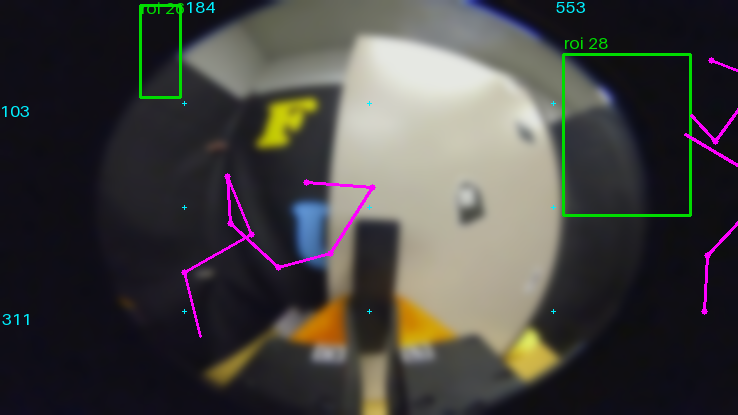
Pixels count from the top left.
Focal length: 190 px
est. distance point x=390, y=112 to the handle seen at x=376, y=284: 18.0 cm
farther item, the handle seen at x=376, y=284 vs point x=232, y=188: point x=232, y=188
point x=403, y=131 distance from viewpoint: 16.6 cm
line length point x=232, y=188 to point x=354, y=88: 79.6 cm
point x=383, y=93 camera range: 17.0 cm
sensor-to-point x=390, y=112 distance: 16.8 cm
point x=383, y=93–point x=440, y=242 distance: 18.9 cm
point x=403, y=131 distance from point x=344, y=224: 11.5 cm
